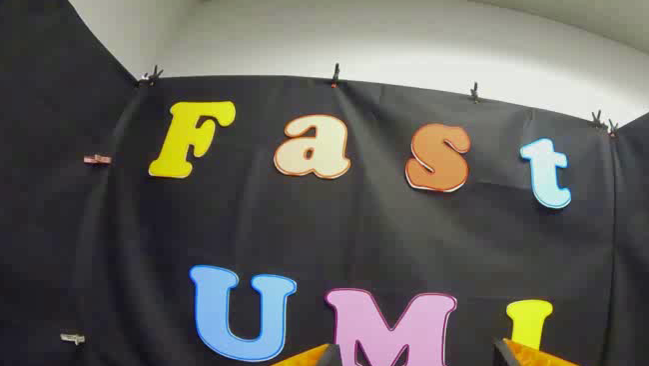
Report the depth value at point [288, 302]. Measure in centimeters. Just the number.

80.1

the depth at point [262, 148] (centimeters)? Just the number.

98.3

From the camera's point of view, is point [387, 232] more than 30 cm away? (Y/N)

Y

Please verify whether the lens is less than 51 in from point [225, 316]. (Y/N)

Y

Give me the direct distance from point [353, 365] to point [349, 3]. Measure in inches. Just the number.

79.6

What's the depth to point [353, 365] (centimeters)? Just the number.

70.5

